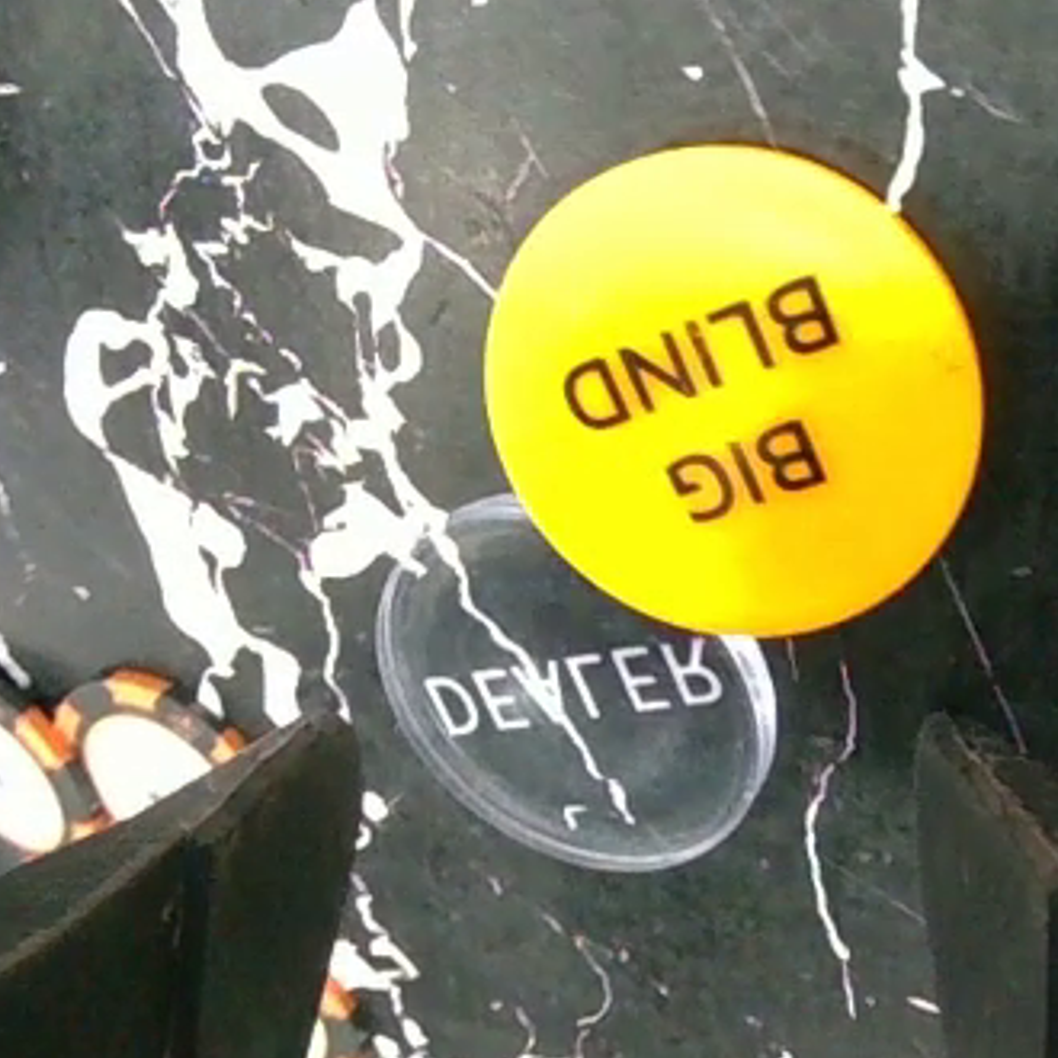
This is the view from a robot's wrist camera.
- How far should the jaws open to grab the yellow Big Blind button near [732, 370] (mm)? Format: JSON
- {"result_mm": 48}
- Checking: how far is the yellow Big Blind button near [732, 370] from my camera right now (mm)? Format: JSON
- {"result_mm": 129}
